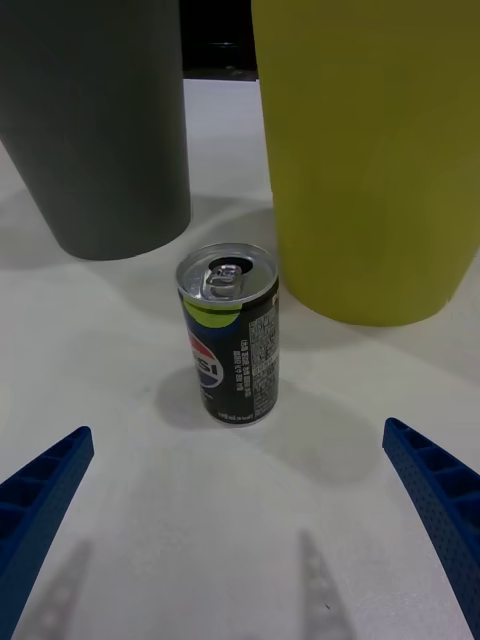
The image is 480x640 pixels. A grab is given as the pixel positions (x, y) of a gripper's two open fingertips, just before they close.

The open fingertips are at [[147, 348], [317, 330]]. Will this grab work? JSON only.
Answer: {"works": true}

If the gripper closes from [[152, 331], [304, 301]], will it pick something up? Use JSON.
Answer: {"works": true}

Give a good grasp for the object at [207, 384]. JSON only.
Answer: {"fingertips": [[162, 322], [295, 310]]}

